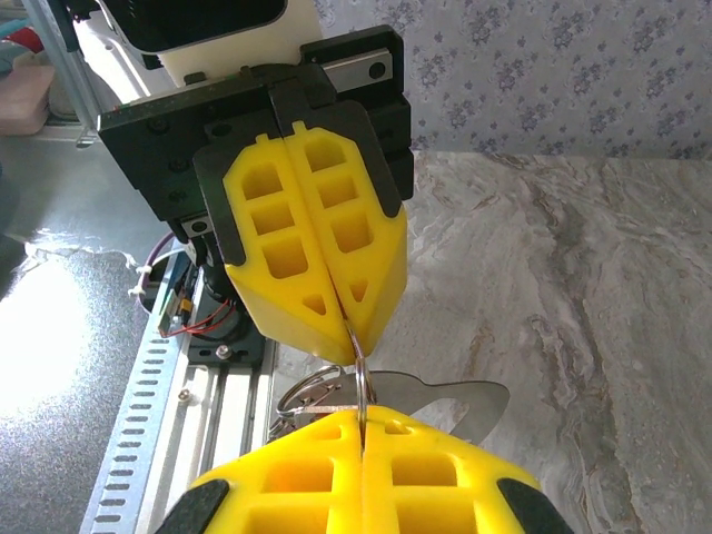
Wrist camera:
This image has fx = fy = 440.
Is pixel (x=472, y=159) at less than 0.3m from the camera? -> no
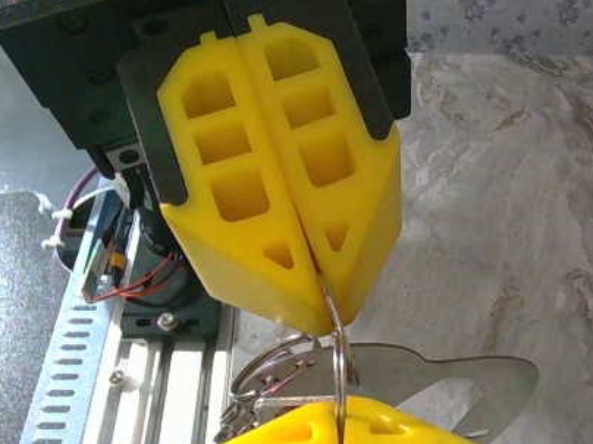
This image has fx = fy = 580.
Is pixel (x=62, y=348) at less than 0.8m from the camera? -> yes
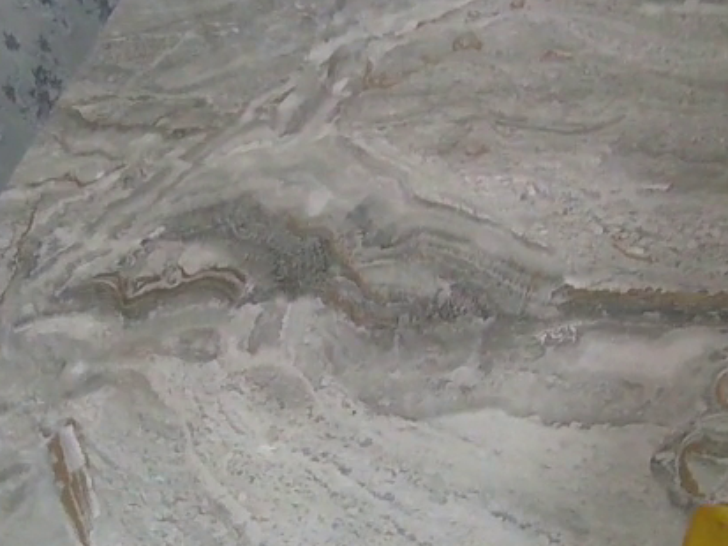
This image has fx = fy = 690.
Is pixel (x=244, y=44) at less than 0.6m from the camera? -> yes
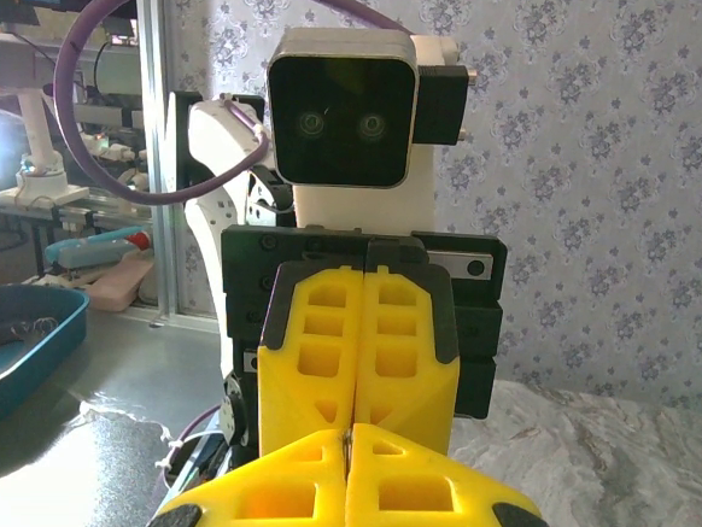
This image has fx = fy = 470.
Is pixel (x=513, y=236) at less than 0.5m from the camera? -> no
